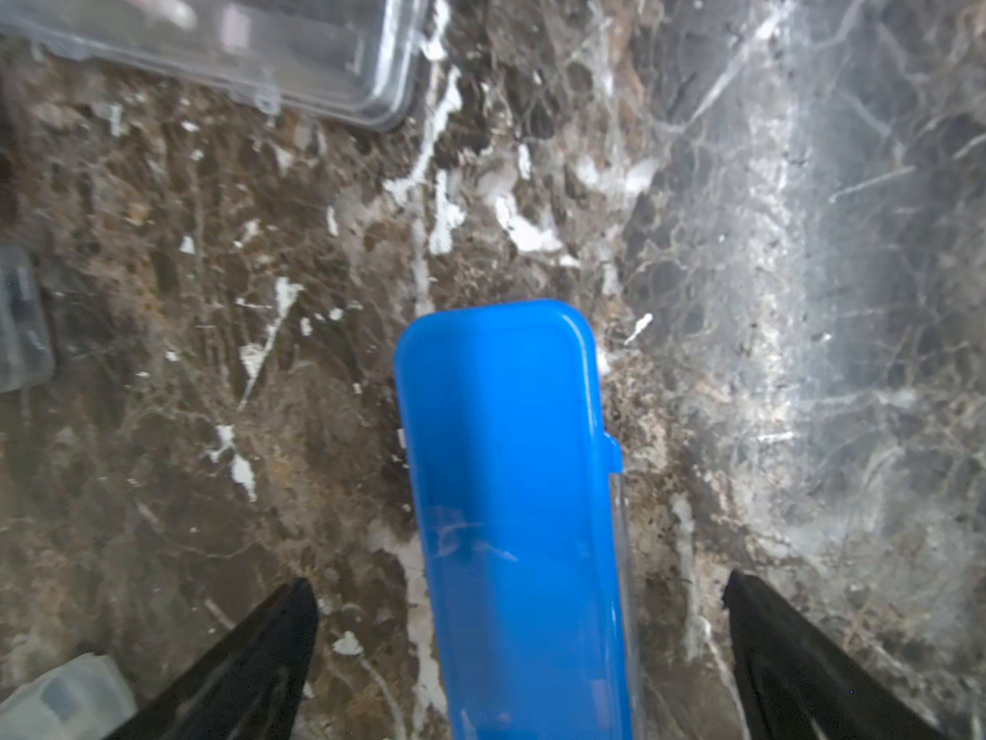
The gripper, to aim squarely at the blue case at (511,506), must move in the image up.
